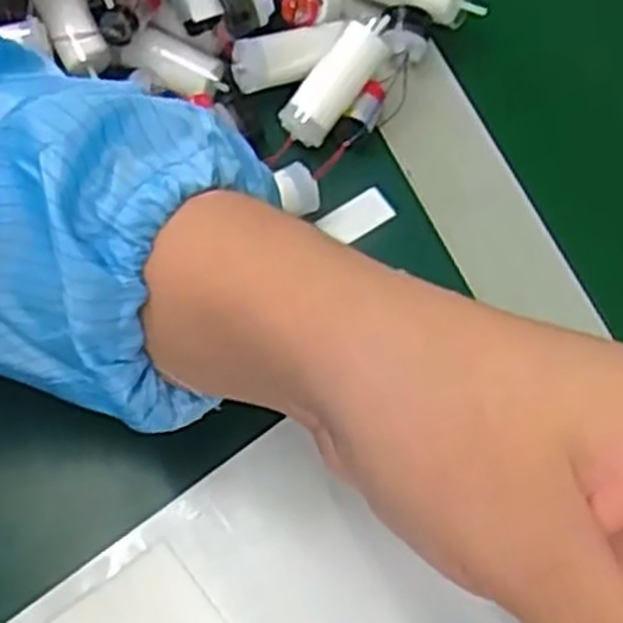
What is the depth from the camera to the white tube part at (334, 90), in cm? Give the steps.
Edge pixels: (388, 15), (292, 142)
Real size across the view: about 6.4 cm
Size in the image = sqrt((388 - 292)^2 + (142 - 15)^2) = 159 px
Focal length: about 890 px
Distance from the camera = focal length * real size / size in the image = 890 * 6.4 / 159 = 35.8 cm
